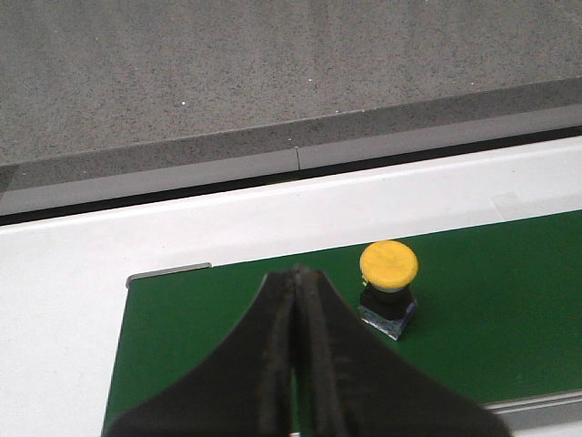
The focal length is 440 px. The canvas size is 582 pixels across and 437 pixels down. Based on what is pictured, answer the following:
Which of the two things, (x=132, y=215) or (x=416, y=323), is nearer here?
(x=416, y=323)

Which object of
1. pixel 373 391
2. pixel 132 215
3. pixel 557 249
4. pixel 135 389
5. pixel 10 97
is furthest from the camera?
pixel 10 97

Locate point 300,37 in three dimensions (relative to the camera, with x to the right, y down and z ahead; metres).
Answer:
(0.012, -0.228, 0.637)

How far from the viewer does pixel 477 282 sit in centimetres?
36.5

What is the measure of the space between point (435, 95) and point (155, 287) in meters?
0.359

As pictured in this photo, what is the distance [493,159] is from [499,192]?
5.7 centimetres

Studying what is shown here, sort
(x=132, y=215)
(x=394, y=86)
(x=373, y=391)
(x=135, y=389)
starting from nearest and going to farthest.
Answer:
1. (x=373, y=391)
2. (x=135, y=389)
3. (x=394, y=86)
4. (x=132, y=215)

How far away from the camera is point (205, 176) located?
1.848 ft

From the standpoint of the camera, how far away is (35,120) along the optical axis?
56.7 centimetres

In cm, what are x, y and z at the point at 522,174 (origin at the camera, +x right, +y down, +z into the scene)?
(27.2, -2.8, 53.1)

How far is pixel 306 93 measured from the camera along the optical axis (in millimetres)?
538

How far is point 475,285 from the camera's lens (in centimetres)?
36.4

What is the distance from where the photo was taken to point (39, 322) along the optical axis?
0.471 meters

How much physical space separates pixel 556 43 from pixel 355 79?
9.73 inches

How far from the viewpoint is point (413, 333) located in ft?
1.121

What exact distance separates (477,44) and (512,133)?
0.120 metres

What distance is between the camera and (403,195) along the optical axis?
20.94 inches

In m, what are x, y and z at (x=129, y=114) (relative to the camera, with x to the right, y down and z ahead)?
(-0.199, -0.103, 0.551)

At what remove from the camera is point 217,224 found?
1.759 feet

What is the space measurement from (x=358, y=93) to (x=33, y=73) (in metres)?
0.479

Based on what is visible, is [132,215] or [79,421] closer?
[79,421]

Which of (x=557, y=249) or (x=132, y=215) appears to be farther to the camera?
(x=132, y=215)

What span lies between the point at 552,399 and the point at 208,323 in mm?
256
